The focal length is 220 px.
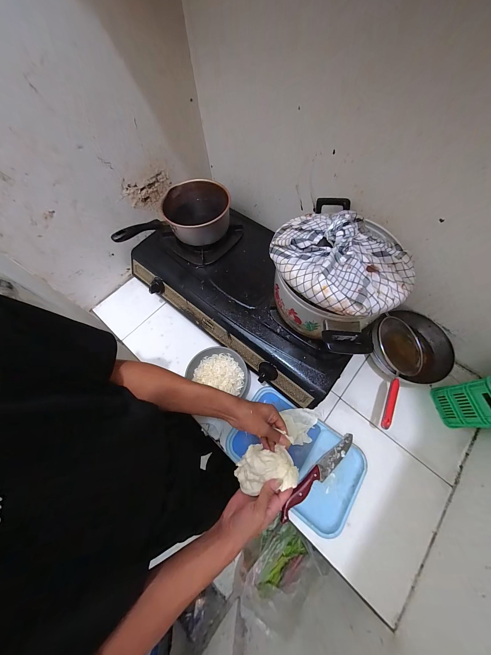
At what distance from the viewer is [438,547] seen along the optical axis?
46.0cm

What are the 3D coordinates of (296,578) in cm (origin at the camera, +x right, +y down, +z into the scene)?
(17.0, 83.9, 75.1)

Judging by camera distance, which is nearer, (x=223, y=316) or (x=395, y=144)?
(x=395, y=144)

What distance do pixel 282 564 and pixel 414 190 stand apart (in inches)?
45.29

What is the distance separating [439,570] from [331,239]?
0.659 metres

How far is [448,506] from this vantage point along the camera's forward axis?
49.6cm

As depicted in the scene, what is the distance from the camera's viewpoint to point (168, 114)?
67.7 cm

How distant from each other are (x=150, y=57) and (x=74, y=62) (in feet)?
0.597

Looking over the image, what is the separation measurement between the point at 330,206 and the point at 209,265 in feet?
1.146

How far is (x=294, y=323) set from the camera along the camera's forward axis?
1.576 feet

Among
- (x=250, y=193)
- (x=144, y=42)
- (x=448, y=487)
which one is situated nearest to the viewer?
(x=144, y=42)

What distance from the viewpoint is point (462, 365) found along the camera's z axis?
0.621m

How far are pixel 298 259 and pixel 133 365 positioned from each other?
1.190ft

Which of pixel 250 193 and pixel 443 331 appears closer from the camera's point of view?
pixel 443 331

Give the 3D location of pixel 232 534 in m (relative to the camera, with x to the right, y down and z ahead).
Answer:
(-0.022, 0.337, 0.366)

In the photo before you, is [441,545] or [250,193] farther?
[250,193]

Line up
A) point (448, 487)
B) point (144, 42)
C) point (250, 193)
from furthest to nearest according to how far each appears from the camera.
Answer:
point (250, 193) → point (448, 487) → point (144, 42)

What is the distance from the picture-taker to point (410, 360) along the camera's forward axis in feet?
1.962

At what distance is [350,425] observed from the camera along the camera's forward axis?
0.572 m

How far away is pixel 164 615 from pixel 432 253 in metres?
0.772

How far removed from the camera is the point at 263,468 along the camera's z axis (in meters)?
0.396

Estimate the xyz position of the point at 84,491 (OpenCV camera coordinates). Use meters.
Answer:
(-0.236, 0.239, 0.327)

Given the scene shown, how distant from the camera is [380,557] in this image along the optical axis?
1.558 ft
